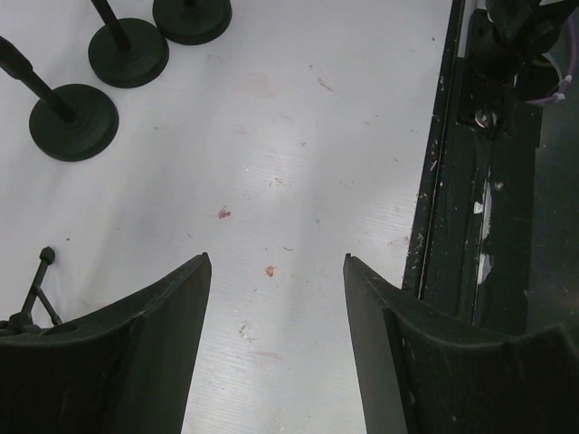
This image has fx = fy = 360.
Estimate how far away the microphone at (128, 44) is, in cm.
51.2
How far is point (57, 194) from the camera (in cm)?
44.9
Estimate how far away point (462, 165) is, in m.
0.47
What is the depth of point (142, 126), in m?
0.48
